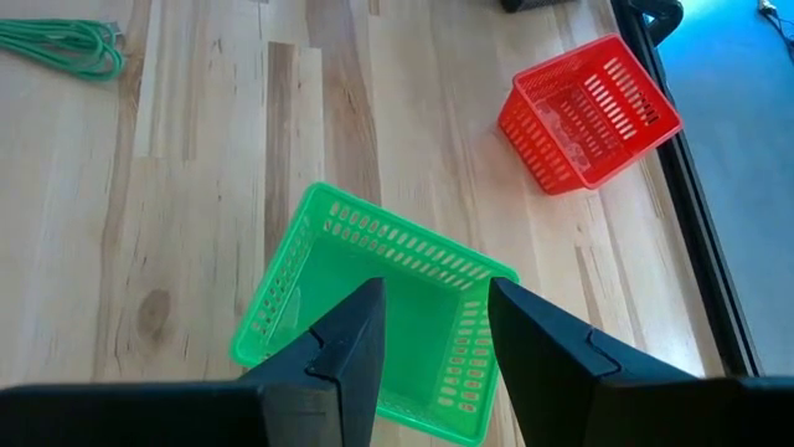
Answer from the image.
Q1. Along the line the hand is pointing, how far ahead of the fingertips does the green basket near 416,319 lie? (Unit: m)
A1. 0.156m in the pointing direction.

